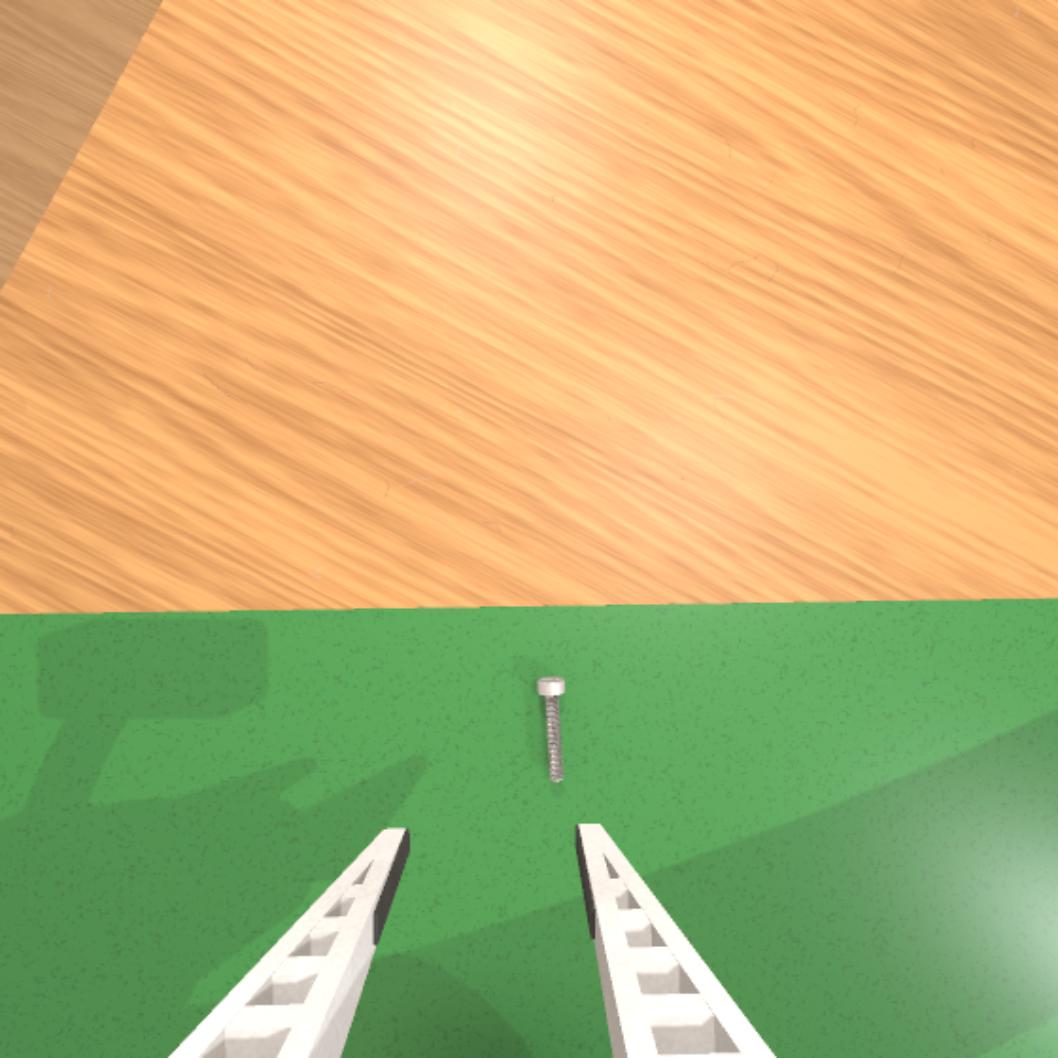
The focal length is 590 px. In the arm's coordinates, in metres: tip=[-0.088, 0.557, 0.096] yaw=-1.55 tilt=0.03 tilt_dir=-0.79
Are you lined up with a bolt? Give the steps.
Bolt: pixel (554, 730)
Going straight down, the gripper lands at: (501, 684)
Error right in the image ≈ 0.022 m
Error up in the image ≈ -0.017 m
Image right, in the arm's axes = (cos(yaw), sin(yaw)) = (cos(-1.55), sin(-1.55)) = (0.021, -1.000)
Image up, in the arm's axes = (-sin(yaw), cos(yaw)) = (1.000, 0.021)
Move = error right * image right + error up * image up = 0.022 * (0.021, -1.000) + (-0.017) * (1.000, 0.021) = (-0.017, -0.022) m
New position = tip + move = (-0.088, 0.557) + (-0.017, -0.022) = (-0.105, 0.535) m
Length of the move = sqrt((-0.017)^2 + (-0.022)^2) = 0.028 m
Lined up (within 0.02 m)? 0.028 >= 0.02, so no
